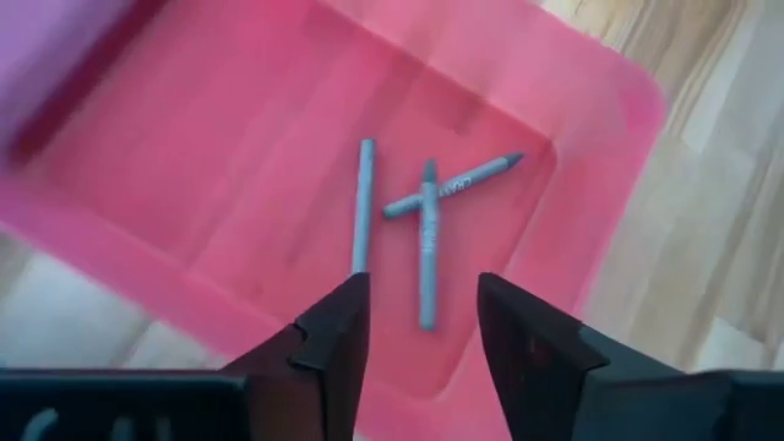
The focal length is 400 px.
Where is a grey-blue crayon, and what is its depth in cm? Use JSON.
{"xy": [429, 224], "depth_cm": 21.4}
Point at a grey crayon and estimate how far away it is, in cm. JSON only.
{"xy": [363, 213], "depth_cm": 21.3}
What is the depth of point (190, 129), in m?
0.213
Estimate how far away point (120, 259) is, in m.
0.198
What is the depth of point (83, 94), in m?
0.207
